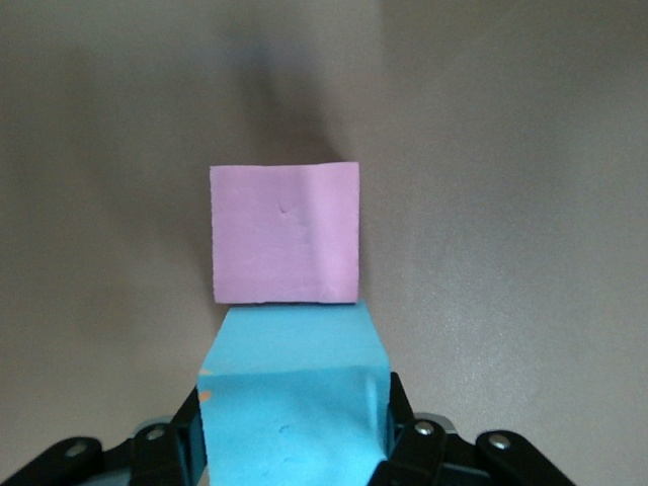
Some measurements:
The width of the pink block @ 285,220 is 6.0 cm.
The pink block @ 285,220 appears at a camera distance of 16.1 cm.
The actual distance between the light blue block @ 294,377 and the pink block @ 285,220 is close to 6.6 cm.
